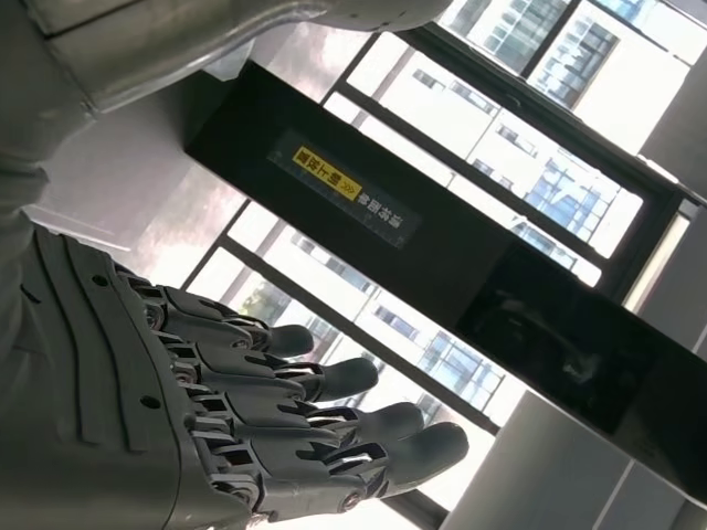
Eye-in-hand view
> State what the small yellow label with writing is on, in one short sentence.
The yellow label is on the long black panel.
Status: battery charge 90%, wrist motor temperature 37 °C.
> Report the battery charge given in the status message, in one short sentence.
The battery charge is 90%.
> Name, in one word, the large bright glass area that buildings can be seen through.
Window
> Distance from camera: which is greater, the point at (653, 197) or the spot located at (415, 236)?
the point at (653, 197)
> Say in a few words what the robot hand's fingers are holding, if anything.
Nothing, the hand is empty.
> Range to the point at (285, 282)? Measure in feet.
About 8 ft from the camera.
